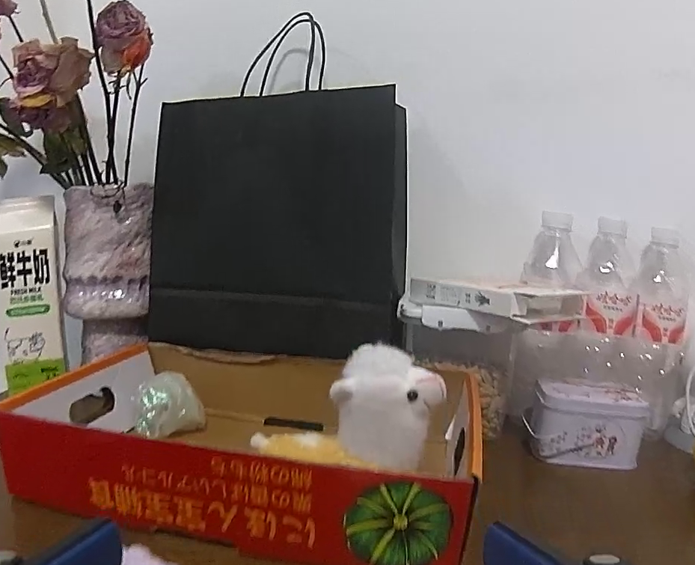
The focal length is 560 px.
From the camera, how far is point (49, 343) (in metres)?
0.548

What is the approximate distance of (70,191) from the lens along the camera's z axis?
0.542 m

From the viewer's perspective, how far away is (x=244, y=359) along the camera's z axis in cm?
51.9

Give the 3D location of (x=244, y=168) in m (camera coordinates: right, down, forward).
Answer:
(-0.097, -0.112, 0.524)

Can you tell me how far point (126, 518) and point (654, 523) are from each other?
0.379 m

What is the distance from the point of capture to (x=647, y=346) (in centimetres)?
50.6

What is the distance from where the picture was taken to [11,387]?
0.531 metres

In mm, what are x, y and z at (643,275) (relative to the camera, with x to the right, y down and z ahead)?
(314, -20, 535)

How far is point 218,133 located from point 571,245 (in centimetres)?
37.1

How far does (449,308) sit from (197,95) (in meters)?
0.400

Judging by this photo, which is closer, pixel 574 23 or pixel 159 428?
pixel 159 428

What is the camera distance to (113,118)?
51.4 cm

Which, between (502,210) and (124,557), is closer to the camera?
(124,557)

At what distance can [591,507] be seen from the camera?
1.214 ft

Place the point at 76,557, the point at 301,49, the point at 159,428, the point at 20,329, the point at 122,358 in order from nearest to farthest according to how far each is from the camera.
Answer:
the point at 76,557
the point at 159,428
the point at 122,358
the point at 20,329
the point at 301,49

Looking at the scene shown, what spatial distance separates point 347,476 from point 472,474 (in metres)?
0.065

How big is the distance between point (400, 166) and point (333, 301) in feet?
0.454

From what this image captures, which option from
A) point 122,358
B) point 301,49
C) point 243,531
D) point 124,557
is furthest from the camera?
point 301,49

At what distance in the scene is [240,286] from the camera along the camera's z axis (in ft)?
1.740

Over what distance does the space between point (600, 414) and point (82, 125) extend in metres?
0.570

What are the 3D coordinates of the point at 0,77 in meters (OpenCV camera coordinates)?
(-0.518, -0.348, 0.701)

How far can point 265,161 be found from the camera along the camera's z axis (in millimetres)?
518

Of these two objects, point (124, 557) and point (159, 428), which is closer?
point (124, 557)
